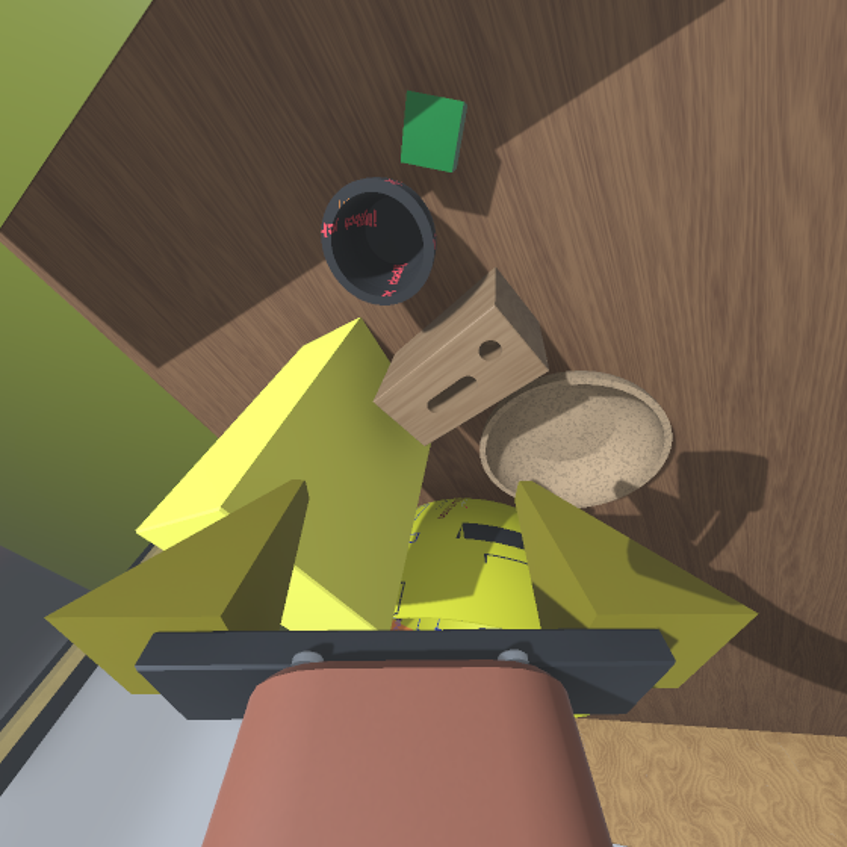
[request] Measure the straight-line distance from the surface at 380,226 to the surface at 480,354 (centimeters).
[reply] roughly 9 cm
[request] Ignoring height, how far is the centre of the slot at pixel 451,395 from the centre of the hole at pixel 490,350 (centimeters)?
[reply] roughly 3 cm
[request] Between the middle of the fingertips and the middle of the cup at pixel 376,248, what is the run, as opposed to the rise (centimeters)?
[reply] roughly 6 cm
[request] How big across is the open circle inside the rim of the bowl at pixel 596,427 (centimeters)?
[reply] roughly 11 cm
